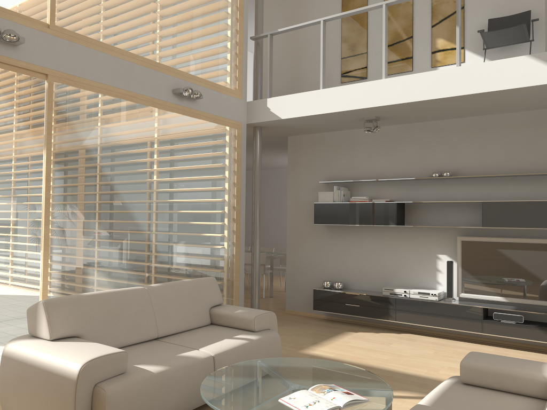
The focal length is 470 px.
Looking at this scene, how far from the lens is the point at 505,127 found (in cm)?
556

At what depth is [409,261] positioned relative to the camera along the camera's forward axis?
6.16m

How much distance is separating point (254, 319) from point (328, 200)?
2.78 m

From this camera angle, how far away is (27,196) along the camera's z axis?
397cm

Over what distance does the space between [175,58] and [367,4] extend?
2967 mm

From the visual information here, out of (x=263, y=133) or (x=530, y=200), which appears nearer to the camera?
(x=530, y=200)

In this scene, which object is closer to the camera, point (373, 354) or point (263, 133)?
point (373, 354)

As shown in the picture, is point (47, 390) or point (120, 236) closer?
point (47, 390)

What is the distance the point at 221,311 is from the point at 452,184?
3.33m

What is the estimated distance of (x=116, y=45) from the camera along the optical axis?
184 inches

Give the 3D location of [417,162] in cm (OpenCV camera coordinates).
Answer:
(187, -56, 614)

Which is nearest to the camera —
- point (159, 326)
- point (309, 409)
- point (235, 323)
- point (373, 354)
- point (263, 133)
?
point (309, 409)

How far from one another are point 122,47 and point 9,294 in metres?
2.55

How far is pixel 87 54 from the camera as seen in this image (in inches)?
174

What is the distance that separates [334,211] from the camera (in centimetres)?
648

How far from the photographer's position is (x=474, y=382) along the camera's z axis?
2847mm

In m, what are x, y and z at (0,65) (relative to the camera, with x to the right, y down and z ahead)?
(-2.19, -1.12, 3.80)

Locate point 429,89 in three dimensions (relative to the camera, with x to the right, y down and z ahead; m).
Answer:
(1.64, -1.21, 4.98)

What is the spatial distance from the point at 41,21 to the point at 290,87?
3953 millimetres

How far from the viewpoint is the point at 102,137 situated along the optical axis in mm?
4540

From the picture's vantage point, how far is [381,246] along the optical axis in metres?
6.39

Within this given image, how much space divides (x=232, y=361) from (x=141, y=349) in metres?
0.69

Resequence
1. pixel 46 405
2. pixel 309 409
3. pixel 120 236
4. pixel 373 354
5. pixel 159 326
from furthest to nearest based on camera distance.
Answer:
1. pixel 373 354
2. pixel 120 236
3. pixel 159 326
4. pixel 46 405
5. pixel 309 409
